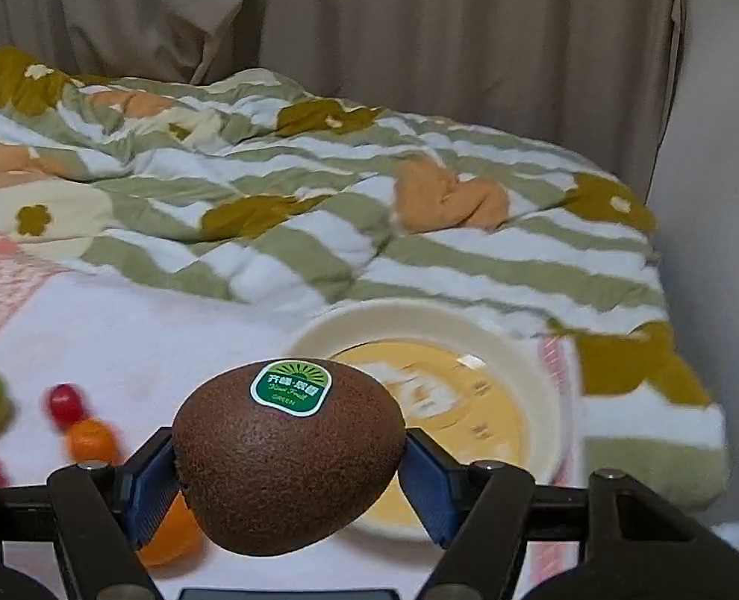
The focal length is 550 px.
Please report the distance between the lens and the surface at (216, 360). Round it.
approximately 0.41m
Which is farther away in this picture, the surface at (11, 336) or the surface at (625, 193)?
the surface at (625, 193)
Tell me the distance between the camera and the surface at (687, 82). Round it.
approximately 1.06m
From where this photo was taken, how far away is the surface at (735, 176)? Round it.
approximately 0.85m
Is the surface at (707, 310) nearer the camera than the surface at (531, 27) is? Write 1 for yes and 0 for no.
1
